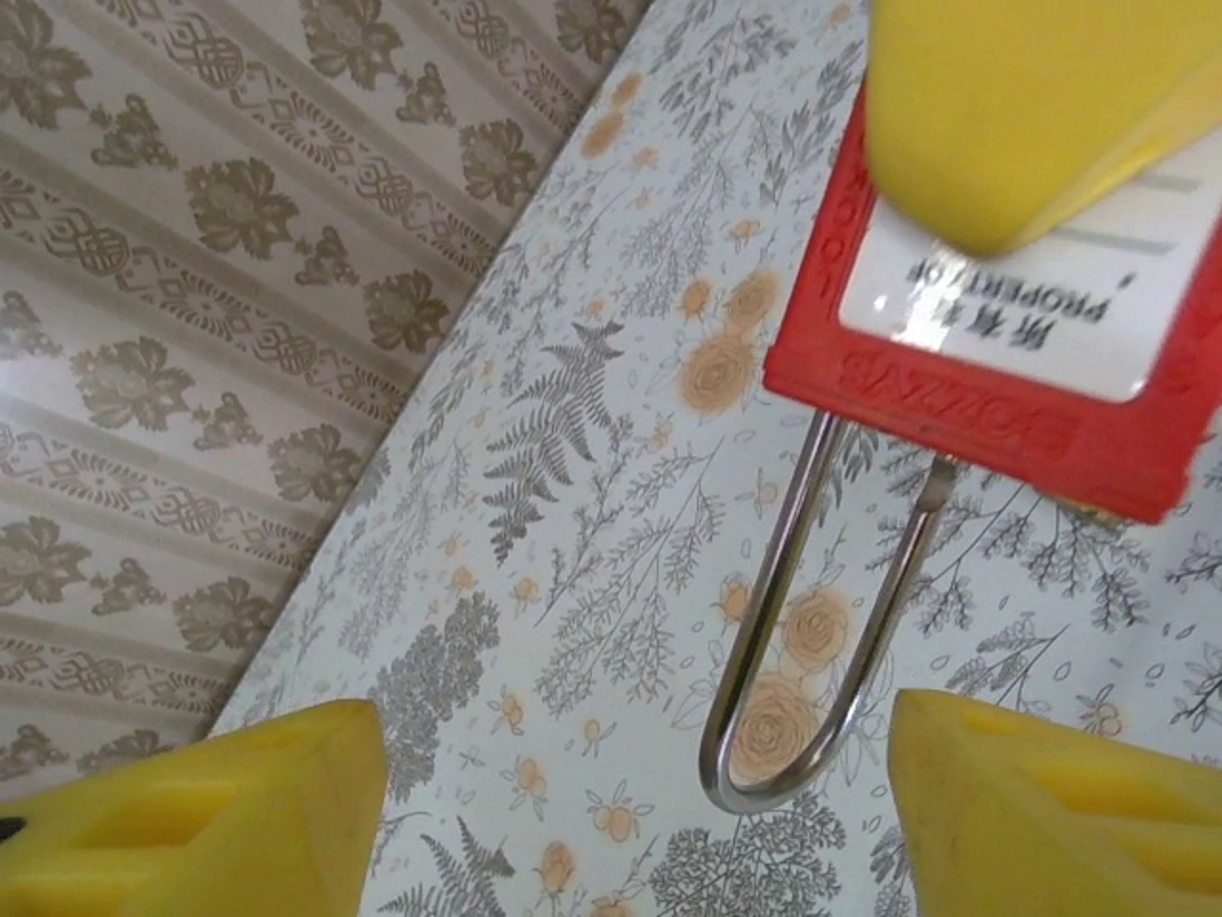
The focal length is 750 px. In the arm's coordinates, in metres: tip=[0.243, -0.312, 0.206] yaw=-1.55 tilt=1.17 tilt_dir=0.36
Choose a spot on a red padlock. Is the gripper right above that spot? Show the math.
Red padlock: pixel (955, 405)
Where the gripper would land: (1030, 857)
Error right in the image ≈ 0.050 m (measured in the arm's xy plane; from this camera angle, the point appears left of the landing spot)
Error up in the image ≈ 0.017 m
Image right, in the arm's axes = (cos(yaw), sin(yaw)) = (cos(-1.55), sin(-1.55)) = (0.021, -1.000)
Image up, in the arm's axes = (-sin(yaw), cos(yaw)) = (1.000, 0.021)
Move = error right × image right + error up × image up = 0.050 × (0.021, -1.000) + 0.017 × (1.000, 0.021) = (0.018, -0.050) m
New position = tip + move = (0.243, -0.312) + (0.018, -0.050) = (0.261, -0.362) m
Length of the move = √(0.018² + (-0.050)²) = 0.053 m
Lined up (within 0.02 m)? 0.053 ≥ 0.02, so no
